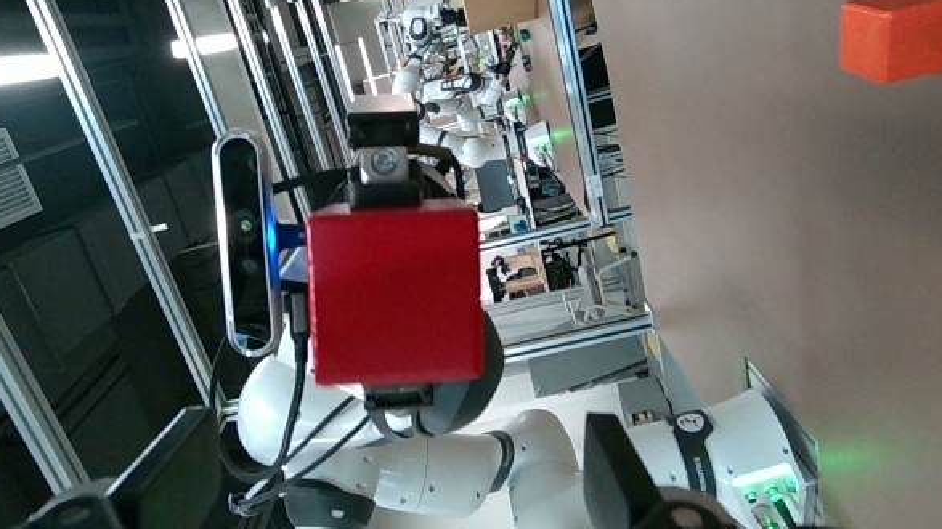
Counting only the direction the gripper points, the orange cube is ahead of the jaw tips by 25 centimetres.
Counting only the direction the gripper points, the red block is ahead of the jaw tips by 7 centimetres.
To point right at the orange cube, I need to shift 31 centimetres right and 14 centimetres up.
